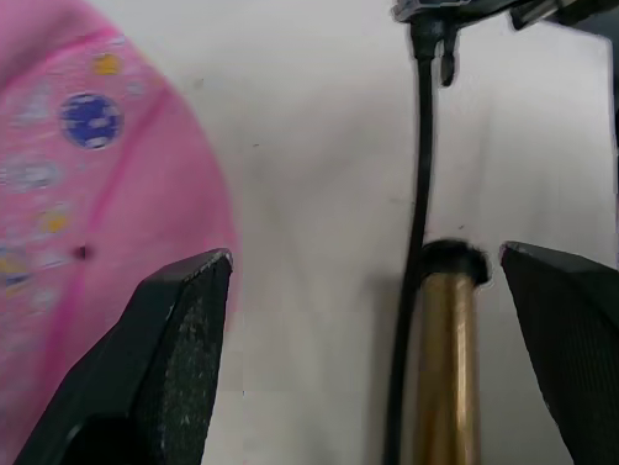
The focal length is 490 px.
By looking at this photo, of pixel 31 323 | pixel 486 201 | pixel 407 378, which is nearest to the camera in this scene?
pixel 31 323

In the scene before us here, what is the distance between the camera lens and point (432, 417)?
0.21 metres

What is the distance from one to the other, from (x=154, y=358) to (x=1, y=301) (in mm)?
113

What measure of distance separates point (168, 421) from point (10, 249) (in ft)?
0.39

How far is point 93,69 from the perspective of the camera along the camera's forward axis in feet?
0.59

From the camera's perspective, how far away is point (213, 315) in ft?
0.29

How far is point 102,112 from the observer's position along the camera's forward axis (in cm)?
18.2

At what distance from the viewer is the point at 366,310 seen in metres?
0.27

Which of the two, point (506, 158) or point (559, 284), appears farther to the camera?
point (506, 158)

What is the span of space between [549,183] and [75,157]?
33.7cm

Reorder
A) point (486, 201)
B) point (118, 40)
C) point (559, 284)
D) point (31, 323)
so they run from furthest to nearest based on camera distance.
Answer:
1. point (486, 201)
2. point (118, 40)
3. point (31, 323)
4. point (559, 284)

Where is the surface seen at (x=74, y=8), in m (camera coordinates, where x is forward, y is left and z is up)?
(0.173, 0.086, 0.082)

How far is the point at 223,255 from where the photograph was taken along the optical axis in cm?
10.0

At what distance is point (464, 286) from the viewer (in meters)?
0.24

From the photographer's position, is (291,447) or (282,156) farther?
(282,156)

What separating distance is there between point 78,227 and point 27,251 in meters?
0.02

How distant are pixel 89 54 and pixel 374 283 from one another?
18.3 centimetres

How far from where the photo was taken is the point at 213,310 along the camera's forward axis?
0.296 ft

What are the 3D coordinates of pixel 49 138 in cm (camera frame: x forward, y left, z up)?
(16.9, 9.1, 3.3)

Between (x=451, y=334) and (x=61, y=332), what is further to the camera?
(x=451, y=334)

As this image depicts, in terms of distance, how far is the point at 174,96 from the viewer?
0.20 meters

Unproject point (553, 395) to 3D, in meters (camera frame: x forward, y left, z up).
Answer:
(0.082, -0.042, -0.028)

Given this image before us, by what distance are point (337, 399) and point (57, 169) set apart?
0.15 m
